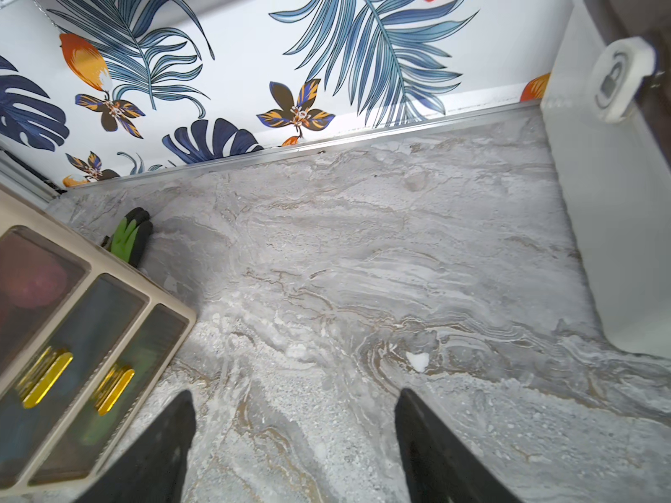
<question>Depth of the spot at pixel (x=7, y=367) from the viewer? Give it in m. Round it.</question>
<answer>Maybe 0.18 meters.</answer>
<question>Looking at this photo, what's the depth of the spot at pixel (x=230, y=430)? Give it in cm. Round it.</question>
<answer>Roughly 29 centimeters.</answer>
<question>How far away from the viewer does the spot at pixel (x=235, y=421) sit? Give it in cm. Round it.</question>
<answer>I'd estimate 30 centimeters.</answer>
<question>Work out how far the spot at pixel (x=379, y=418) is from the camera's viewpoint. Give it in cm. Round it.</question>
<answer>The depth is 28 centimeters.</answer>
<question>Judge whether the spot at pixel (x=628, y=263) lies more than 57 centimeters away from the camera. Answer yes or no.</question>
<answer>No</answer>
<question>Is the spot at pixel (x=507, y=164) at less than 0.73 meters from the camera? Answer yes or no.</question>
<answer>Yes</answer>
